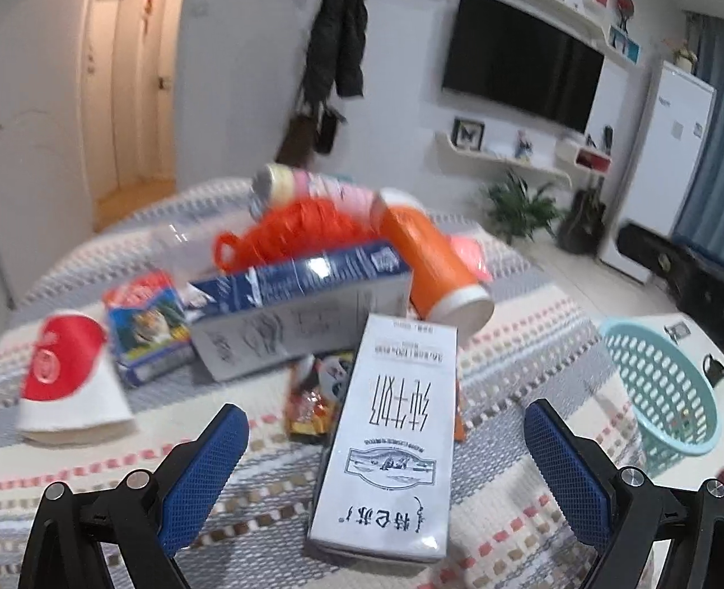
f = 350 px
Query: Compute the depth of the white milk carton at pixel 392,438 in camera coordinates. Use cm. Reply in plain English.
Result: Looks like 14.6 centimetres.
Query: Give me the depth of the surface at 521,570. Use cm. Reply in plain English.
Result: Maybe 12.1 centimetres.
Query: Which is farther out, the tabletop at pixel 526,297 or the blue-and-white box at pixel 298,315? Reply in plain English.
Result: The tabletop, it's more distant.
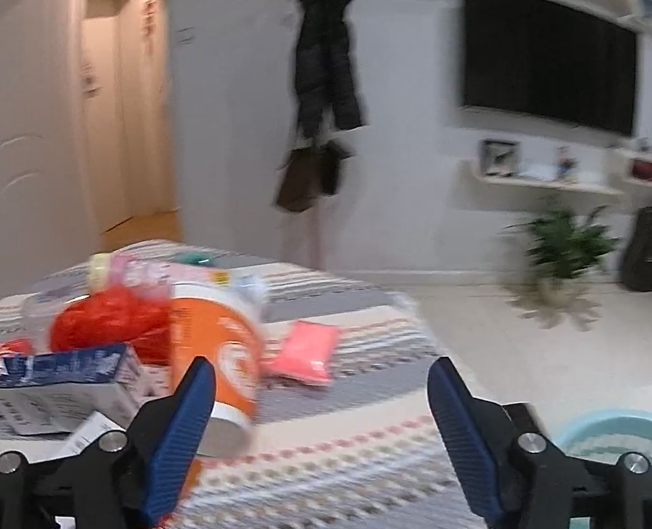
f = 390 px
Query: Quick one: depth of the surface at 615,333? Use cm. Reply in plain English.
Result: Looks like 149.1 centimetres.
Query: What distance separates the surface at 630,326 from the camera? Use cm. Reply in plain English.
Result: I'd say 152.5 centimetres.
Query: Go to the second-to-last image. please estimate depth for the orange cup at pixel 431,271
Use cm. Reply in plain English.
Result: The orange cup at pixel 431,271 sits about 24.7 centimetres away.
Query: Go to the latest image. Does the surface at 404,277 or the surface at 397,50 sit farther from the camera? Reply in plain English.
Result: The surface at 404,277, by depth.
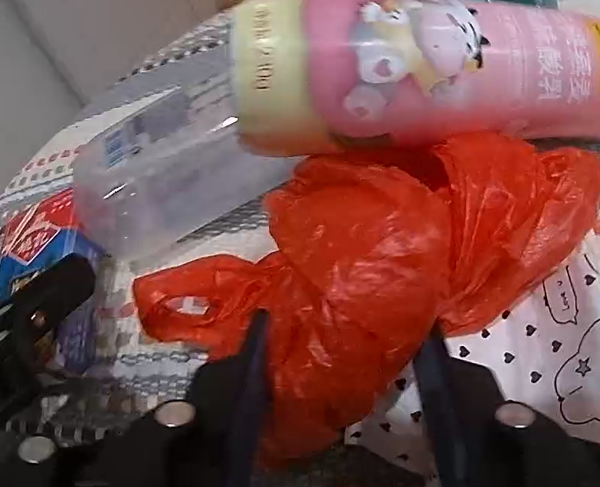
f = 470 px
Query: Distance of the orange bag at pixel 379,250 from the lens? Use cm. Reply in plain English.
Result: 10.7 centimetres.
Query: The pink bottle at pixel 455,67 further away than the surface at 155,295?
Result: no
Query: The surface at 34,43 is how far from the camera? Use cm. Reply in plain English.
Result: Roughly 133.1 centimetres from the viewpoint.
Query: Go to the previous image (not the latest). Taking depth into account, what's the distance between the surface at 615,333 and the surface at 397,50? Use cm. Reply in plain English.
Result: I get 170.2 centimetres.
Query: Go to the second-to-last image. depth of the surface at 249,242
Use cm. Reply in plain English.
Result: Looks like 195.6 centimetres.
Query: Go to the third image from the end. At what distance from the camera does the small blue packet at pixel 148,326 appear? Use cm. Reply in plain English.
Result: Depth: 22.4 centimetres.
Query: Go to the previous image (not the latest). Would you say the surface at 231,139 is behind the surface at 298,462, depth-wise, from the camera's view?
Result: yes
